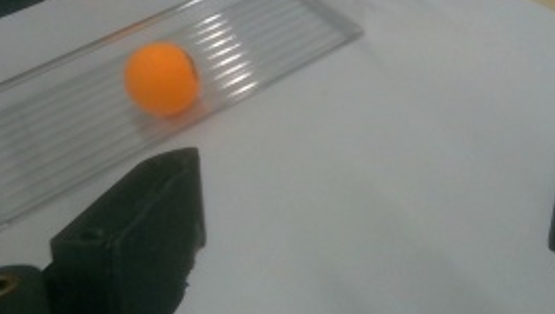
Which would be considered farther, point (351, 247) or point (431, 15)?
point (431, 15)

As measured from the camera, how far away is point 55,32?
0.965ft

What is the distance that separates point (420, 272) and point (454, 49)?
0.153 metres

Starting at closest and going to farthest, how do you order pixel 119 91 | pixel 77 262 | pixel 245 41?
pixel 77 262 → pixel 245 41 → pixel 119 91

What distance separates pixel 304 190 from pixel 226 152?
5.2 centimetres

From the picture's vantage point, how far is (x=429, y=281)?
0.641ft

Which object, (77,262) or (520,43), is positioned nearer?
(77,262)

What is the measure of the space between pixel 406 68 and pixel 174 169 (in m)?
0.220

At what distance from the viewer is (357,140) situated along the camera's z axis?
0.248 m

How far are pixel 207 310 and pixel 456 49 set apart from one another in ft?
0.689

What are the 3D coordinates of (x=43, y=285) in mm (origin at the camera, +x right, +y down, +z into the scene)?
(-31, 17, 66)

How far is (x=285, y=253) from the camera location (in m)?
0.215

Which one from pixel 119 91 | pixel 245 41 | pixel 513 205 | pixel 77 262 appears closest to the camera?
pixel 77 262

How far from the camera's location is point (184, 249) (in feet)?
0.289

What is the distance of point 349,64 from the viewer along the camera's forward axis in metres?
0.285

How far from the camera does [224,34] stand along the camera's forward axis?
0.258 meters

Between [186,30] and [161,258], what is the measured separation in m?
0.187

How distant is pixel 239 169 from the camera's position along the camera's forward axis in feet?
0.819

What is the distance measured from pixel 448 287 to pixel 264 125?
0.132m

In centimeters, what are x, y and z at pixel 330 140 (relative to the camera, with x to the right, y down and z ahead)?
(3.0, -0.9, 25.1)

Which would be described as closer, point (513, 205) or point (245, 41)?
point (513, 205)

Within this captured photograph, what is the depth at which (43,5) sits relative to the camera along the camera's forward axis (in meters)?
0.280

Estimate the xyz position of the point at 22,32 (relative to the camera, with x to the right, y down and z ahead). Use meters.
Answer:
(-0.147, -0.073, 0.283)
